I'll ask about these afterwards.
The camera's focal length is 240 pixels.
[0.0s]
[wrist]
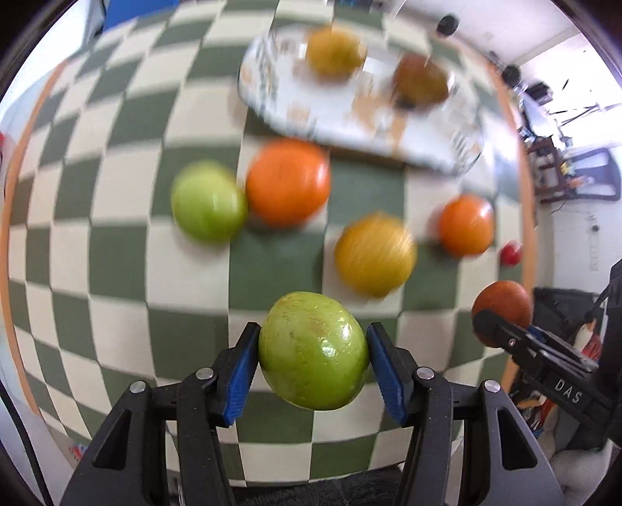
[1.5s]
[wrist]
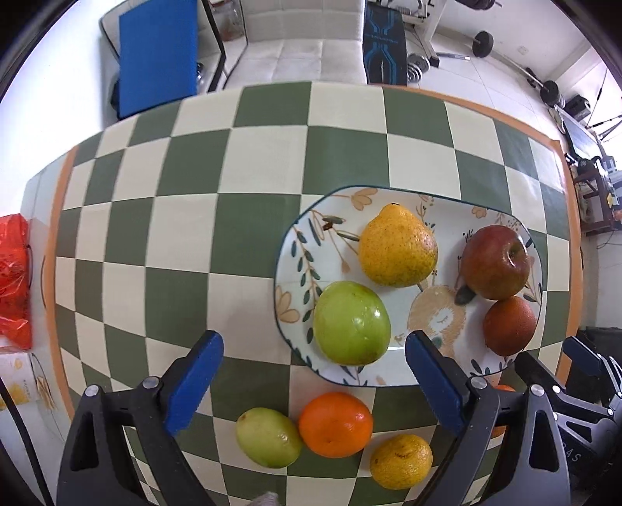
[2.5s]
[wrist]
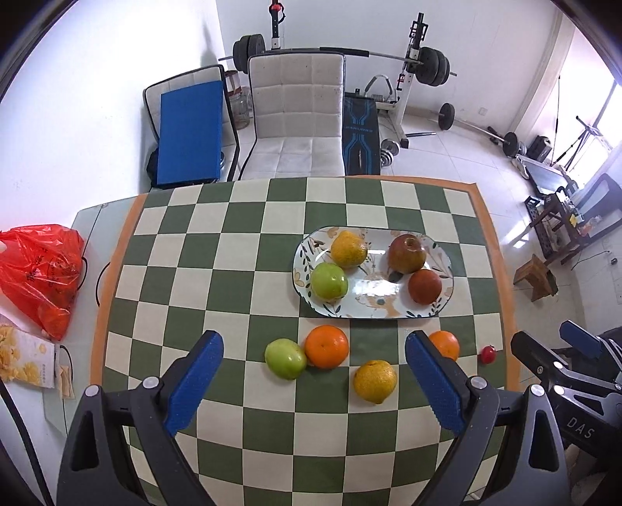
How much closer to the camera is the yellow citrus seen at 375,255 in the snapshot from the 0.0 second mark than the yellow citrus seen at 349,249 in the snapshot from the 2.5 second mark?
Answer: 19.4 cm
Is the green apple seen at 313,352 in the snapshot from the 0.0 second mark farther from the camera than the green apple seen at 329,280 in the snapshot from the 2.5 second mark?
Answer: no
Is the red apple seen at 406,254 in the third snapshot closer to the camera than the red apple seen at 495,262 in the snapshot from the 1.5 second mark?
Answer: no
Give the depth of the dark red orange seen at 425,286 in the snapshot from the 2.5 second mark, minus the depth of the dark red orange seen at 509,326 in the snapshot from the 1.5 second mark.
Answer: 18.8 cm
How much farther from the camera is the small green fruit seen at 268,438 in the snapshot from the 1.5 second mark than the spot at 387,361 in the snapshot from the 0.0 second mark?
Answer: 6.6 cm
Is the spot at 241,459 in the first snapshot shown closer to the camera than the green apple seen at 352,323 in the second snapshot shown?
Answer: no
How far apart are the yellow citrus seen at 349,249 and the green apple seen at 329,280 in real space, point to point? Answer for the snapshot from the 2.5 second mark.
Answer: 5.6 cm
